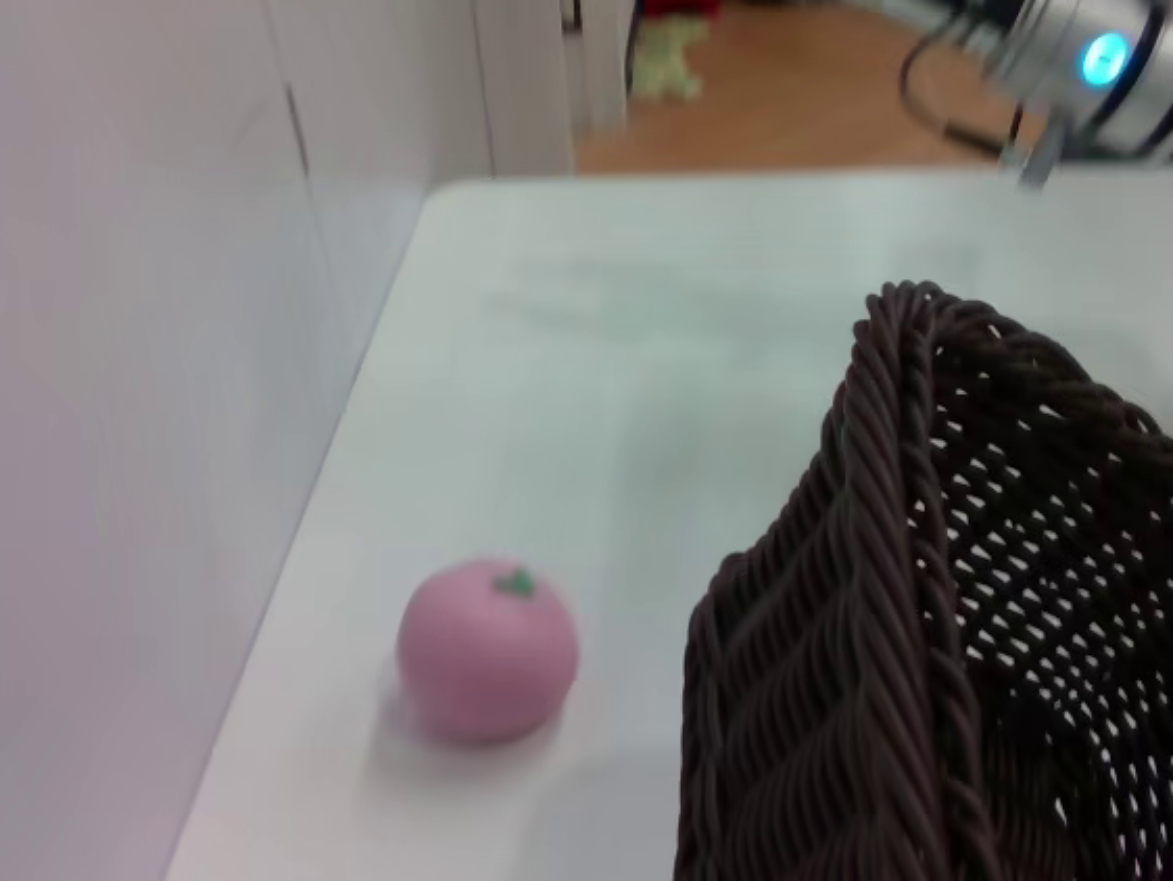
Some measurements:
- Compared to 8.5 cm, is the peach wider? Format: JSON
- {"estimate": false}
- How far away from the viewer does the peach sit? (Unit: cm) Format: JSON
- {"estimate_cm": 43.2}
